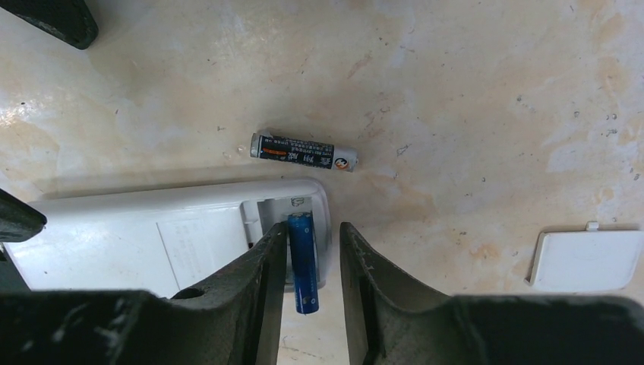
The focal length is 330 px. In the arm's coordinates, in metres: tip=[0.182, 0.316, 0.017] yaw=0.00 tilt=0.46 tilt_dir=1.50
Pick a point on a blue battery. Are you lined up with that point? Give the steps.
Blue battery: at (301, 220)
Where the gripper would land: (313, 230)
Gap right in the image ≈ -0.005 m
Gap up in the image ≈ 0.011 m
Image right, in the arm's axes = (cos(yaw), sin(yaw)) = (cos(0.00), sin(0.00)) = (1.000, 0.000)
Image up, in the arm's axes = (-sin(yaw), cos(yaw)) = (0.000, 1.000)
Move = gap right × image right + gap up × image up = -0.005 × (1.000, 0.000) + 0.011 × (0.000, 1.000) = (-0.005, 0.011) m
New position = tip + move = (0.182, 0.316) + (-0.005, 0.011) = (0.177, 0.327) m
Distance to move = √((-0.005)² + 0.011²) = 0.012 m
Lined up (within 0.02 m)? 0.012 < 0.02, so yes
